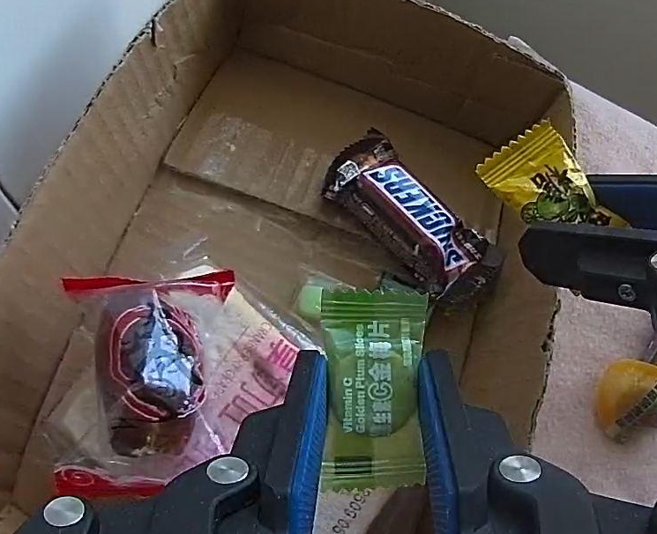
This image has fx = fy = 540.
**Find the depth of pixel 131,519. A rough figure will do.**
73 millimeters.

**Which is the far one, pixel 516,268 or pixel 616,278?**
Pixel 516,268.

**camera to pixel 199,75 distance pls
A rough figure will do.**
235 millimeters.

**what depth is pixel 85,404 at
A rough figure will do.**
156 millimeters.

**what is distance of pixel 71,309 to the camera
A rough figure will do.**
192 millimeters.

